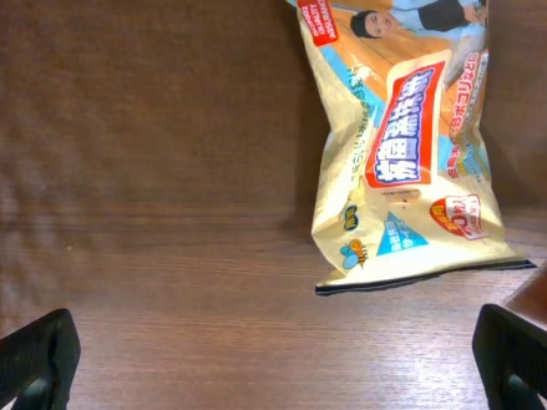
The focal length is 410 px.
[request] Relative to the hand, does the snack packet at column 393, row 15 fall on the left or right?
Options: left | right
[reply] right
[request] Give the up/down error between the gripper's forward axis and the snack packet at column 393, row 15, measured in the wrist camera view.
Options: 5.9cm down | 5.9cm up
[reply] 5.9cm up
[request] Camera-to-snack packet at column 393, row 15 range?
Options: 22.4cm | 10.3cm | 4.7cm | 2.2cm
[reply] 22.4cm
